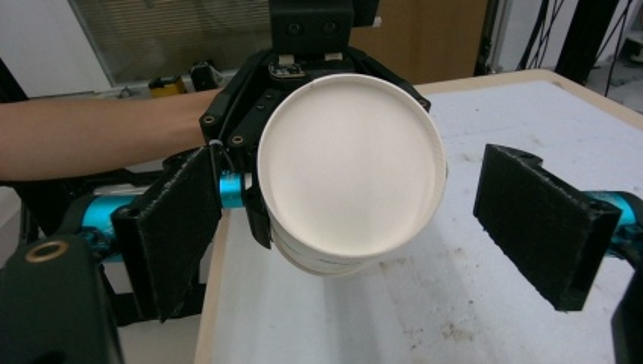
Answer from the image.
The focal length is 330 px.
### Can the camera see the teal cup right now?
no

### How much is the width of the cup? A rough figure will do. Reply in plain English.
The width of the cup is 6 cm.

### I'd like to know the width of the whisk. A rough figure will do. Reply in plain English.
There isn't a whisk in this view.

